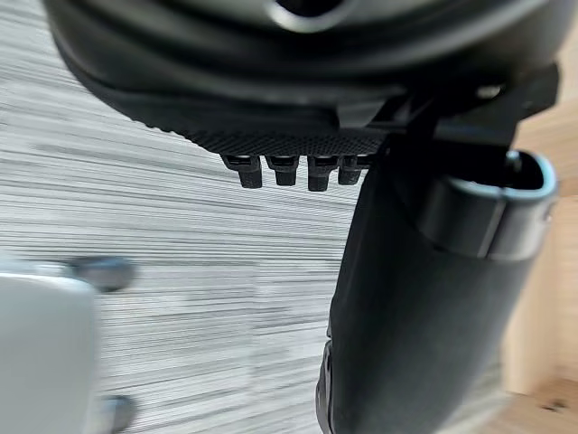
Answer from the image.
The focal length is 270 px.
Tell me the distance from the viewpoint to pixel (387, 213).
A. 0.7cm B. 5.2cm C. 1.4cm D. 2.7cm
B

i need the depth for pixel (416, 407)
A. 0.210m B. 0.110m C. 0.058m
C

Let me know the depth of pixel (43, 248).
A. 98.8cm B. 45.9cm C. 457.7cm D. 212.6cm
B

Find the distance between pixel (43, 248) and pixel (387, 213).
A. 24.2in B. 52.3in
A

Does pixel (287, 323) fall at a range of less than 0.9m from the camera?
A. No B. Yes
B

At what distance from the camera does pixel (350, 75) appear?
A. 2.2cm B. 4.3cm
B

